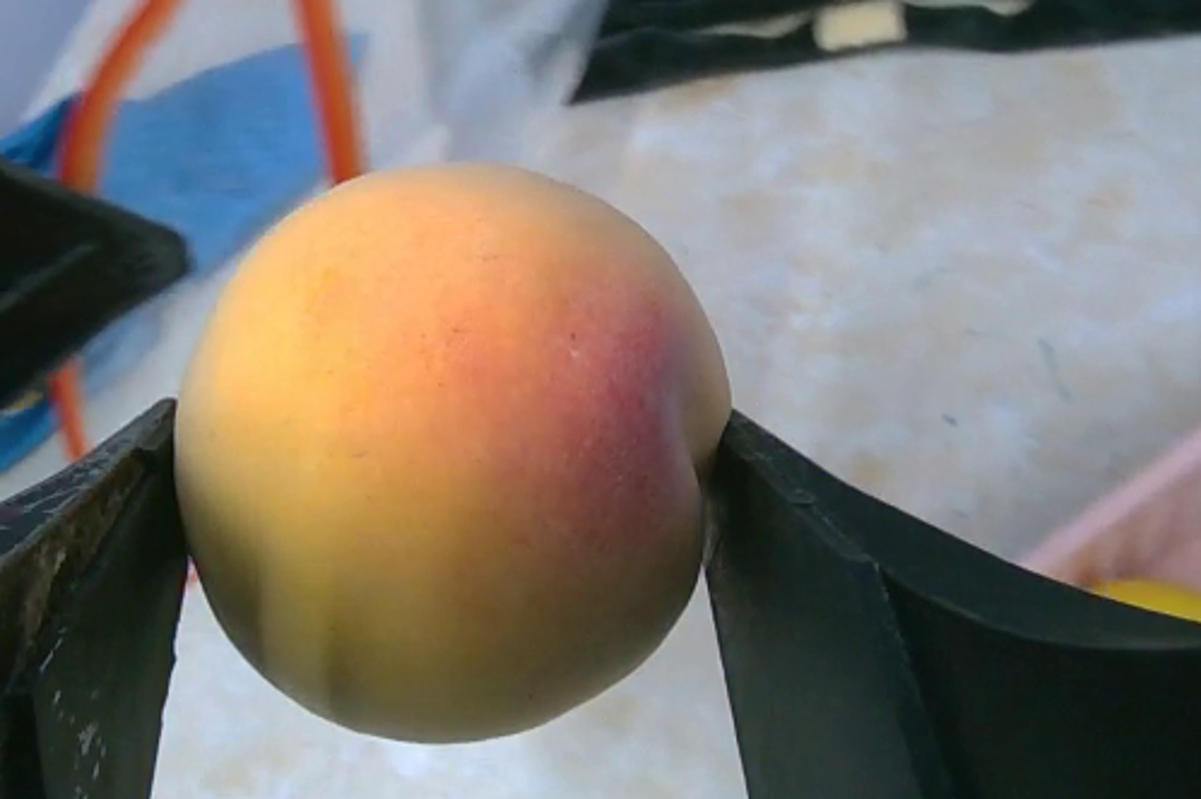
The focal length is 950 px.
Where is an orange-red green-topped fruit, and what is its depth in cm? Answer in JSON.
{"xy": [451, 415], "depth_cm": 10.6}
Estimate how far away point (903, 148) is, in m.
0.394
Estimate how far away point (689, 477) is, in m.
0.120
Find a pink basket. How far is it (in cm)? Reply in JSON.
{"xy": [1178, 523], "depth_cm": 26.1}
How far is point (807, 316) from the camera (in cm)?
38.1
